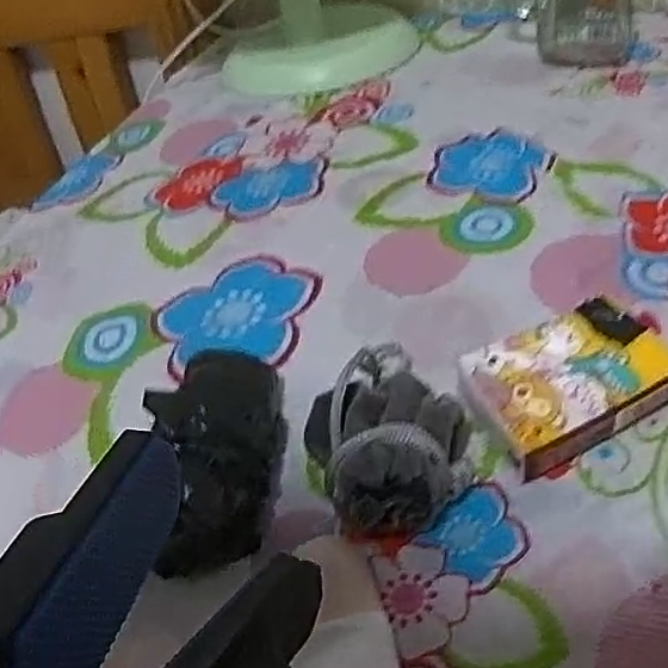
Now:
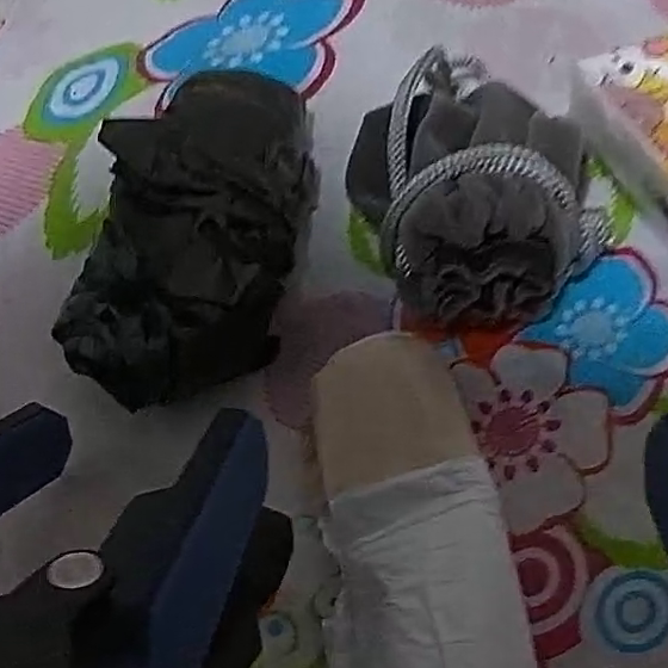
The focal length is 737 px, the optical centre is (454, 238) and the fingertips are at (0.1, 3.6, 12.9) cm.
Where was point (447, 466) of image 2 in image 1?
[361, 615]
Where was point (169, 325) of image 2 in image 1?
[190, 526]
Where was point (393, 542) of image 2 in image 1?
[326, 657]
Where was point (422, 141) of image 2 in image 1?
[351, 417]
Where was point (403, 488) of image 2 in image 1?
[334, 628]
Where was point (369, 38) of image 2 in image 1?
[324, 319]
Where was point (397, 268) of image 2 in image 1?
[334, 498]
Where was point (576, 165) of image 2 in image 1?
[449, 432]
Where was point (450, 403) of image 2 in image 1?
[366, 579]
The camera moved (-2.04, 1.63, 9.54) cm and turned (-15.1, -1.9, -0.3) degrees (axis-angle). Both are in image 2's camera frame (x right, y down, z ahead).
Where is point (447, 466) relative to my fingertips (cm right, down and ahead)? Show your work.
Match in image 1: (361, 615)
Lens distortion: too large to triangulate
Estimated depth: about 13.2 cm
Right of the camera = (x - centre x) * depth / focal length = (447 - 454) * 13.2 / 737 = -0.1 cm
Down from the camera = (y - centre y) * depth / focal length = (466 - 238) * 13.2 / 737 = 4.1 cm
From the fingertips = (right, down, depth) - fingertips = (-0.1, 4.1, 13.2) - (0.1, 3.6, 12.9) = (-0.2, 0.5, 0.3) cm
Would closing now pinch that exact spot? yes
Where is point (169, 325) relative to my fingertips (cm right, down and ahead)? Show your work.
Match in image 1: (190, 526)
Lens distortion: too large to triangulate
Estimated depth: about 14.6 cm
Right of the camera: about -6.0 cm
Down from the camera: about 1.8 cm
From the fingertips = (right, down, depth) - fingertips = (-6.0, 1.8, 14.6) - (0.1, 3.6, 12.9) = (-6.1, -1.8, 1.7) cm
Would closing now pinch that exact spot? no
